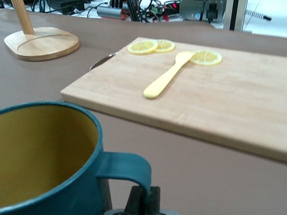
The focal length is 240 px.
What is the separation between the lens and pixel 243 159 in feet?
0.80

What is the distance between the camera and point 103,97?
335 millimetres

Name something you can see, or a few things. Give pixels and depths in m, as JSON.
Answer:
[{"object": "cup", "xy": [29, 153], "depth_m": 0.158}]

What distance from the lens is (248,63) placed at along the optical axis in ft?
1.28

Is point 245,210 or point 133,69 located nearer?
point 245,210

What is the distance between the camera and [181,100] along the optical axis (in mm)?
314

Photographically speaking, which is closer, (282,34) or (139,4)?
(282,34)

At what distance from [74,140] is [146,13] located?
0.63 metres

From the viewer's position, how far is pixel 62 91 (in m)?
0.36

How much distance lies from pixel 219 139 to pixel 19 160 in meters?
0.20

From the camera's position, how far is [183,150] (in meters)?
0.26

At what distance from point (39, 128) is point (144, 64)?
0.919ft

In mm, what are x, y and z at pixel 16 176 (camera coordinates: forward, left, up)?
(155, 81, -44)

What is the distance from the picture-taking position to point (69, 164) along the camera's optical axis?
0.17 meters

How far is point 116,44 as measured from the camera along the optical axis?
54.2 centimetres

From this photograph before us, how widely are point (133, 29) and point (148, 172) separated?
541mm

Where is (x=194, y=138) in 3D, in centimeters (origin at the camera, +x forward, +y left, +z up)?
(27.7, -6.0, -3.7)

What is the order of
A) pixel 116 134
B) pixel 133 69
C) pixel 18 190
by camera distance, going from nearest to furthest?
pixel 18 190, pixel 116 134, pixel 133 69
